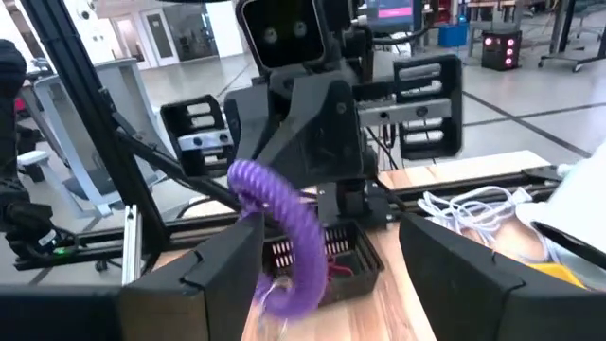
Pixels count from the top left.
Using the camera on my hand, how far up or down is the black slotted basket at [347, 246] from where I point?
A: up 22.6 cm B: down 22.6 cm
B
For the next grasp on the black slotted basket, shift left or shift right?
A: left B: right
B
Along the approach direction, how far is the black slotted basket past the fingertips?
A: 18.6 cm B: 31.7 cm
B
